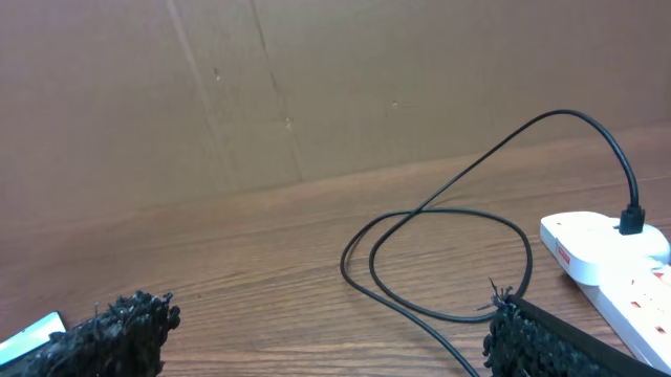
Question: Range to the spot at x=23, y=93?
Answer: About 0.66 meters.

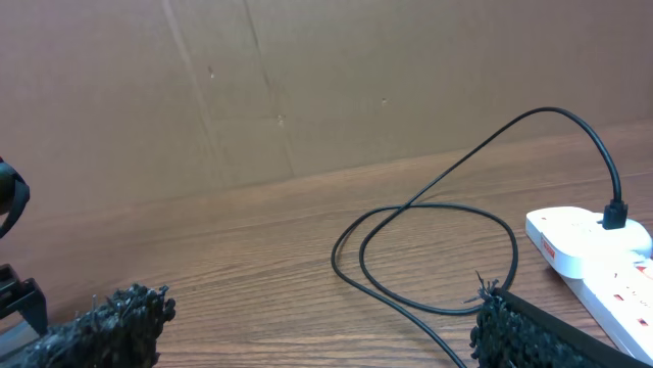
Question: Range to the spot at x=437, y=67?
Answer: About 0.55 meters.

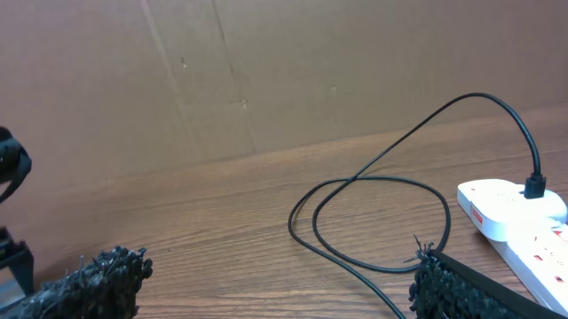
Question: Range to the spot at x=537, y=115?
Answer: About 0.51 meters.

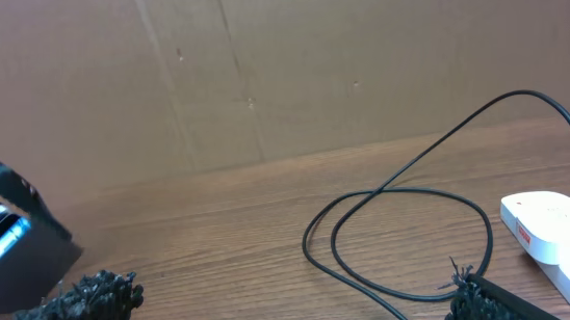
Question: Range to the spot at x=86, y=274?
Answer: About 0.46 meters.

